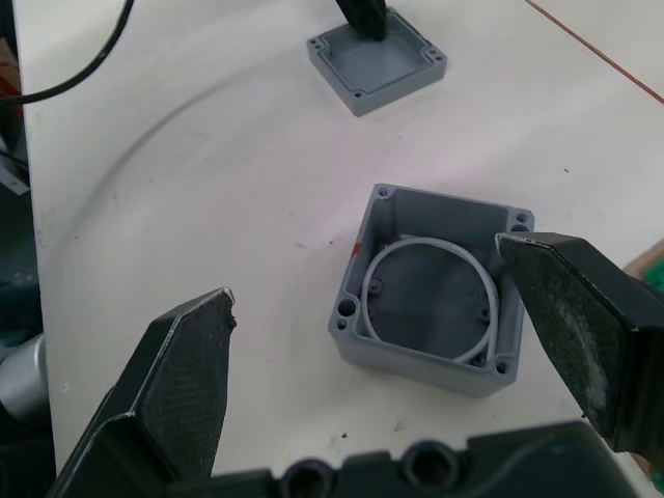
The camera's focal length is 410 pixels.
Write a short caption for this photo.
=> Gripper over a grey enclosure
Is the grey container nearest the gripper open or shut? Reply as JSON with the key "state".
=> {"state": "open"}
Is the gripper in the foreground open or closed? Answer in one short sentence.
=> The gripper is open.
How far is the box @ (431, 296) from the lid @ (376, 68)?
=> In the real scene, the box @ (431, 296) and the lid @ (376, 68) are separated by 7.0 inches, point to point.
